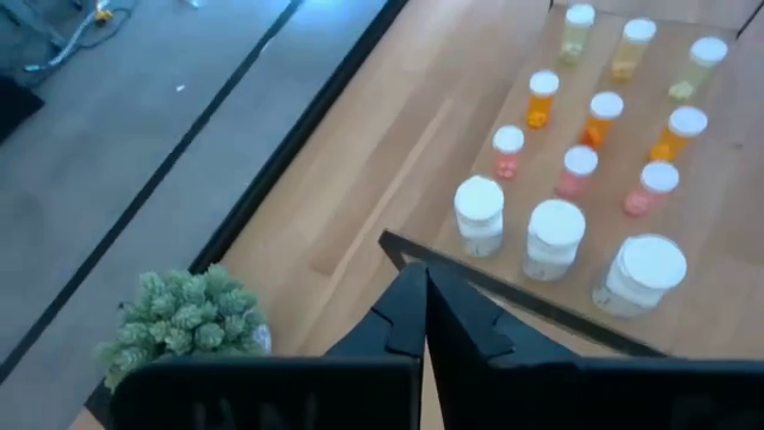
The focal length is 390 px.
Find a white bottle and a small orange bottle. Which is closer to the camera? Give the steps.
White bottle: at (558, 221), depth ≈ 30.1 cm
Small orange bottle: at (544, 81), depth ≈ 37.9 cm
Depths: 30.1 < 37.9
Answer: white bottle
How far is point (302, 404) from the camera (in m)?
0.036
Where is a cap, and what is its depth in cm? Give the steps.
Position in the image: (507, 137)
Endpoints: (493, 139), (523, 139)
Size in pixels = 523 − 493 = 30 px
Actual size ≈ 2.7 cm
Distance from the camera = focal length × actual size ÷ size in pixels = 390 × 2.7 ÷ 30 = 35.1 cm
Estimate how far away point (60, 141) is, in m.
2.092
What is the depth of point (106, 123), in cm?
205.6
